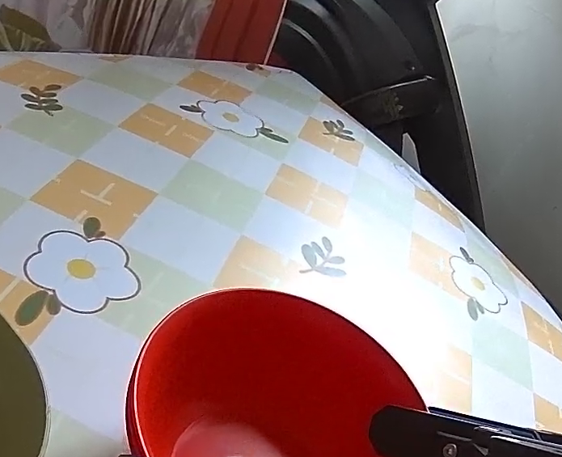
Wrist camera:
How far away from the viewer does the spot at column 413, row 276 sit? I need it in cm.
41.5 centimeters
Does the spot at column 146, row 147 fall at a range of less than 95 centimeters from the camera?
yes
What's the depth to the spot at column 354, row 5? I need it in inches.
31.3 inches
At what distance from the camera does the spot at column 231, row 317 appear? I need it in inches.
8.3 inches
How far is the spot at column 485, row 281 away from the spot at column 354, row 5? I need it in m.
0.484 meters
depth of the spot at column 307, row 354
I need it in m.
0.222 meters
